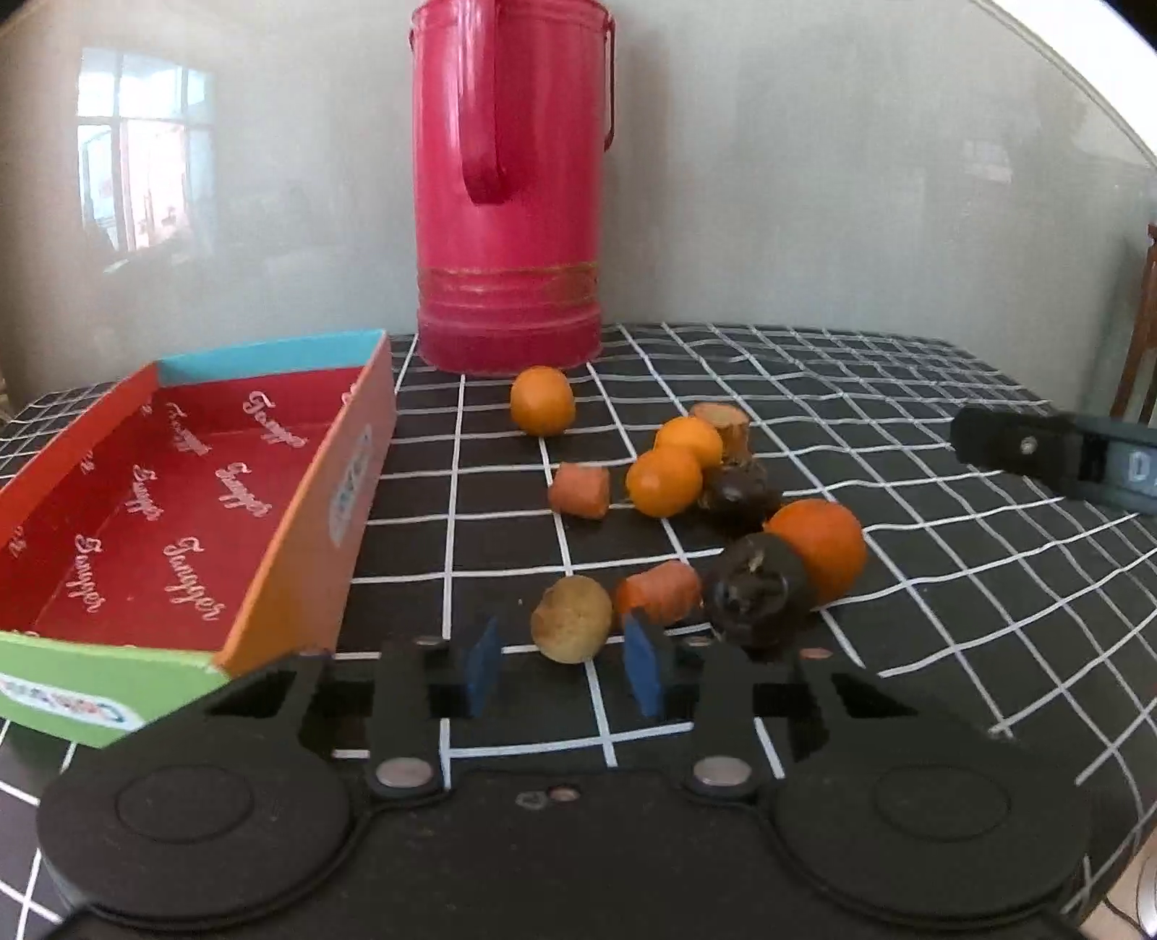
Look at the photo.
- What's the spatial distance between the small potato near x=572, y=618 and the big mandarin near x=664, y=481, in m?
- 0.086 metres
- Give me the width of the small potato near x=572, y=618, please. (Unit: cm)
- 2.3 centimetres
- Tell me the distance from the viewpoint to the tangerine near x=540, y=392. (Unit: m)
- 0.276 metres
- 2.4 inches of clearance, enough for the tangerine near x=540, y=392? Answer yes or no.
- Yes
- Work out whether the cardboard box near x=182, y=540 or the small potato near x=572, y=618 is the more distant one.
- The cardboard box
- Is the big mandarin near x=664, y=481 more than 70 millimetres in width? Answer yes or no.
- No
